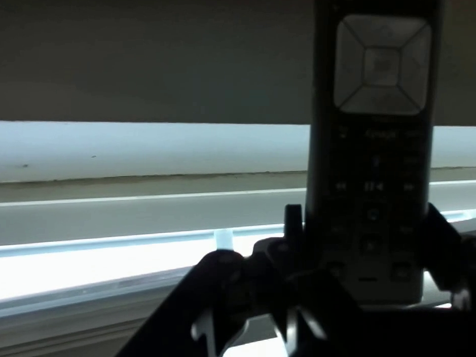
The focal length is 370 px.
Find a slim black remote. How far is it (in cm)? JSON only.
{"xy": [376, 27], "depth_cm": 13.1}
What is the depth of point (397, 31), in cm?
13.1
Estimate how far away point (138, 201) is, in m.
0.31
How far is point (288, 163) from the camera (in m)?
0.34
